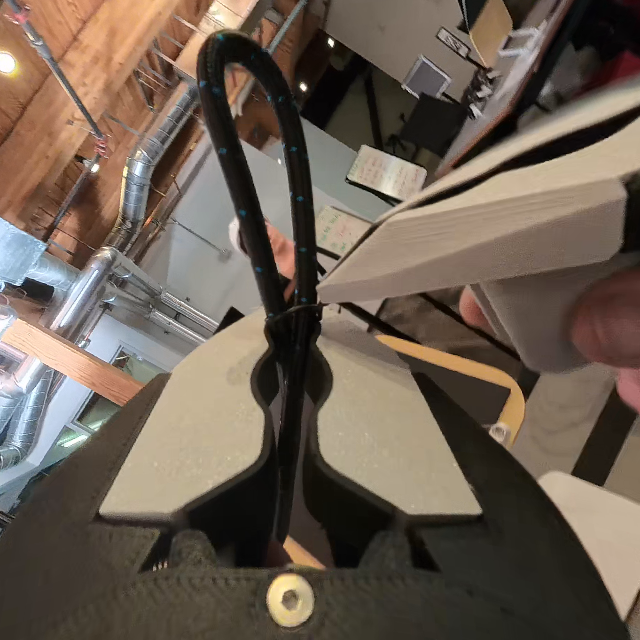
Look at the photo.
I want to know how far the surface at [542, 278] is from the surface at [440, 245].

roughly 27 mm

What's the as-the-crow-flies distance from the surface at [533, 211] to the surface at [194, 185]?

roughly 5161 mm

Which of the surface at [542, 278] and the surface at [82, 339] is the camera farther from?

the surface at [82, 339]

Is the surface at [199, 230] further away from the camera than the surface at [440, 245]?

yes

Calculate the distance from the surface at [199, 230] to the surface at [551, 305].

roughly 4953 mm

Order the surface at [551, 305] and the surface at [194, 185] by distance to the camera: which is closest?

the surface at [551, 305]

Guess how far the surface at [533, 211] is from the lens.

roughly 80 mm

